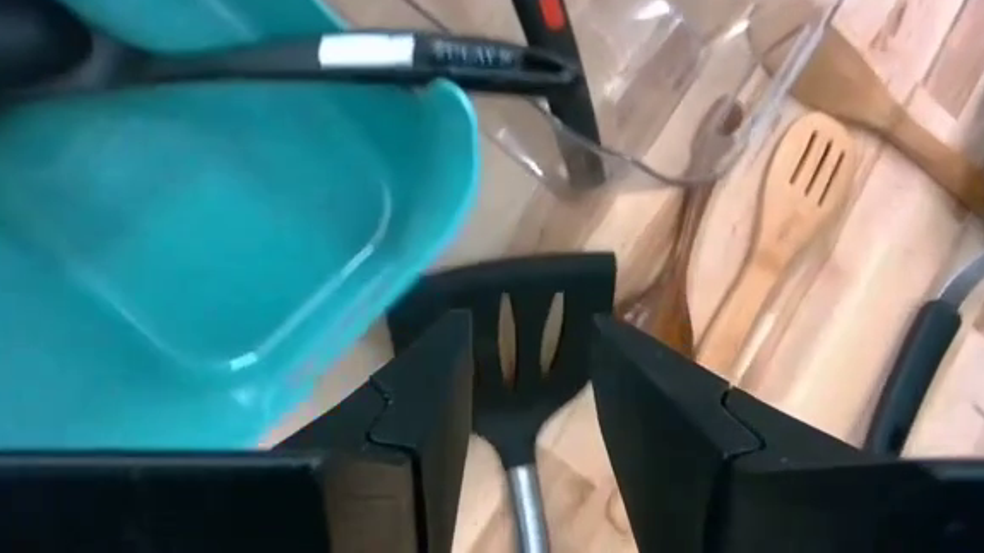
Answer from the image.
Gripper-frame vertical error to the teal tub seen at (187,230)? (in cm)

The up/down move of the end effector in its own frame that lines it up with the teal tub seen at (187,230) is 3.2 centimetres down.

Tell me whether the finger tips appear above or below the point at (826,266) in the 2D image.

In the 2D image, the finger tips are below the point at (826,266).

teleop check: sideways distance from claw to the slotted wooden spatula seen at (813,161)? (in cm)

Roughly 21.1 centimetres to the right for the slotted wooden spatula seen at (813,161).

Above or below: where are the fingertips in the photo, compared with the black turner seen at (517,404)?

In the photo, the fingertips are above the black turner seen at (517,404).

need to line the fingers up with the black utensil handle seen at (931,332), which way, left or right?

It's right for the black utensil handle seen at (931,332).

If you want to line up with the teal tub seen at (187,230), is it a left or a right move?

My answer: left.

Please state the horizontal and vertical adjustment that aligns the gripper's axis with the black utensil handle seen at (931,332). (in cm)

The alignment correction needed for the black utensil handle seen at (931,332) in gripper coordinates is 29.0 centimetres to the right and 12.2 centimetres down.

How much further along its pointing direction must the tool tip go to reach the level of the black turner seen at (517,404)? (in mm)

159 millimetres.

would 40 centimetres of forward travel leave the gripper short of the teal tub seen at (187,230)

No

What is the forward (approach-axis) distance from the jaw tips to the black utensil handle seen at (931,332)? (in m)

I'd say 0.230 metres.

